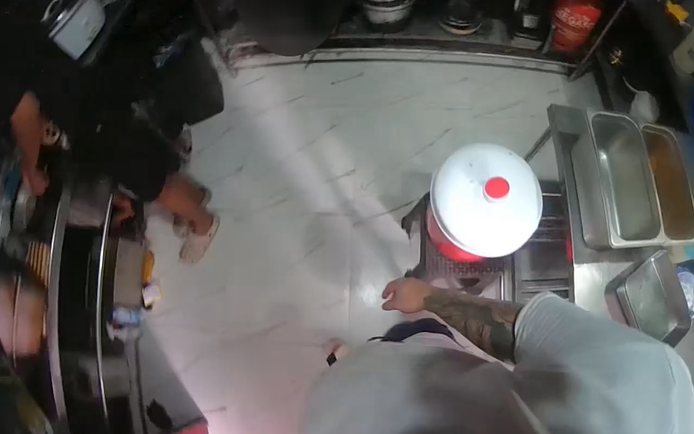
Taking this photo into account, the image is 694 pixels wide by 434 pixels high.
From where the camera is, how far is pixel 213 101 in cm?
172.6

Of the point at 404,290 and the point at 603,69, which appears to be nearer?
the point at 404,290

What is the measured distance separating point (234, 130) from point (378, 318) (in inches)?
47.56

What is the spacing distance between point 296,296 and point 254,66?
1.26m

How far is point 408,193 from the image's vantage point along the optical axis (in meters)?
1.54

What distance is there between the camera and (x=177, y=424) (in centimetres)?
133.4

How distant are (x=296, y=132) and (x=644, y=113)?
6.013 ft

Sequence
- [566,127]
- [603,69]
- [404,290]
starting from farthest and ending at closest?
[603,69] → [566,127] → [404,290]

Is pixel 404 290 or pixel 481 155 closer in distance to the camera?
pixel 404 290

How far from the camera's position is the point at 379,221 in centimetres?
151.7

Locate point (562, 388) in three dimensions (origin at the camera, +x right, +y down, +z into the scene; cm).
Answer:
(14.5, 12.7, 17.6)

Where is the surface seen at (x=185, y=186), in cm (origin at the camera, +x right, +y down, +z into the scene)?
(-87.2, -15.0, 162.6)

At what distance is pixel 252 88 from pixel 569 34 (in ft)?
5.94

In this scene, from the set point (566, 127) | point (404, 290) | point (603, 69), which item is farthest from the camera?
point (603, 69)

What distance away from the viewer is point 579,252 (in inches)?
24.56

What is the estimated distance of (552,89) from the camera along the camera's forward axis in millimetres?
1632

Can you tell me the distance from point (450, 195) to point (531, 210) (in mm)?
195

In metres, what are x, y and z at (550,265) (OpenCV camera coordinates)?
(0.951, 0.247, 1.356)

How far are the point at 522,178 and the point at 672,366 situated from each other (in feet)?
2.00

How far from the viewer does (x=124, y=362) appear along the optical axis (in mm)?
1430

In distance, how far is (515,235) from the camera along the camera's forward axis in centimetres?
67.5

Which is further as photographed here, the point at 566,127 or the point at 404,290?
the point at 566,127

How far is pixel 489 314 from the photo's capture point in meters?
0.46
